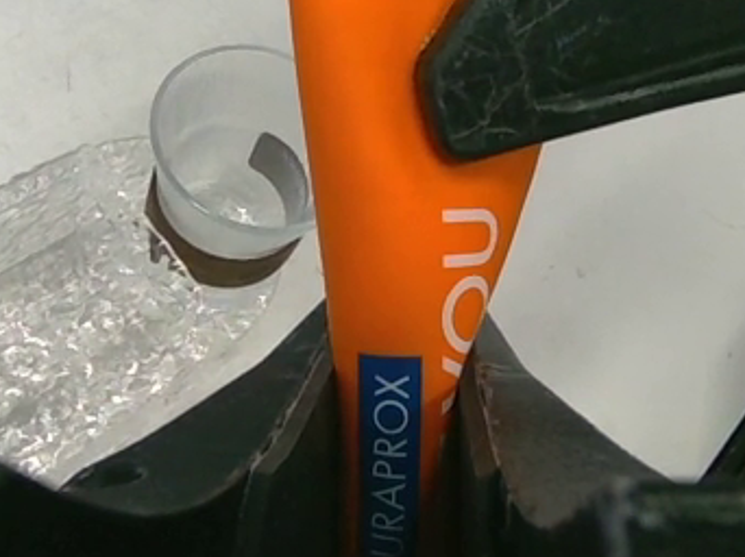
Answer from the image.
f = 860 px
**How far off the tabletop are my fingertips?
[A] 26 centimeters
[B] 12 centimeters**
A

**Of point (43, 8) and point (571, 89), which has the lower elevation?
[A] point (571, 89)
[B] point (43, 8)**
B

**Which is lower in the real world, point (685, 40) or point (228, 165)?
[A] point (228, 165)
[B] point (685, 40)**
A

